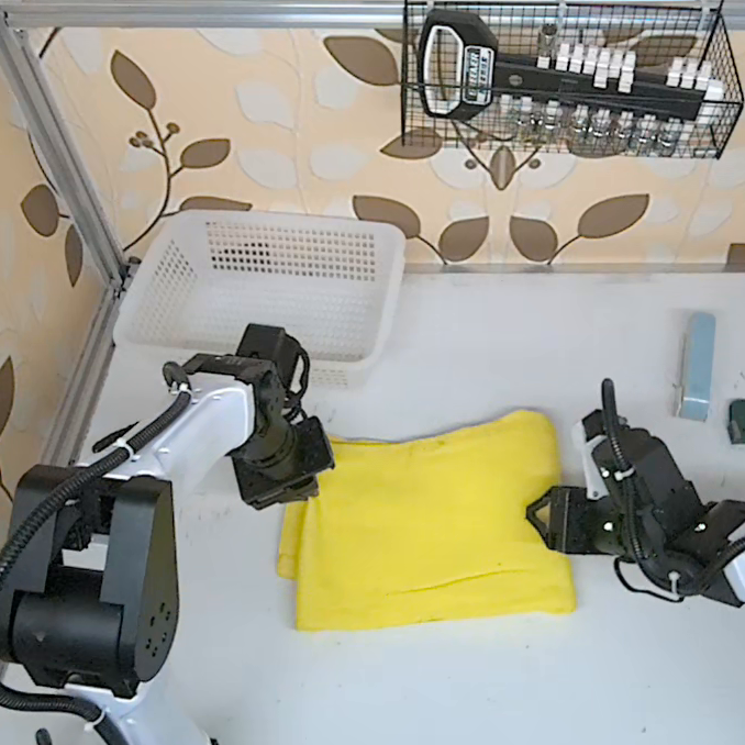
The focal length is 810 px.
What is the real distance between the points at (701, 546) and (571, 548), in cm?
17.6
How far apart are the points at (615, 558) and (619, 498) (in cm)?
10.7
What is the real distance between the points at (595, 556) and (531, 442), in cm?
21.0
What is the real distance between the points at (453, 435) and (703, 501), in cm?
35.5
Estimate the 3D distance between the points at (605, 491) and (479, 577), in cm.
23.2
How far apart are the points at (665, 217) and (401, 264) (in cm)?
40.2
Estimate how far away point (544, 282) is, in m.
1.236
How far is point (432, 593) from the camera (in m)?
0.887
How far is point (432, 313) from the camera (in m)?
1.229
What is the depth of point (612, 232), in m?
1.217
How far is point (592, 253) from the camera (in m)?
1.250
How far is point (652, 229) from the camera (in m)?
1.213
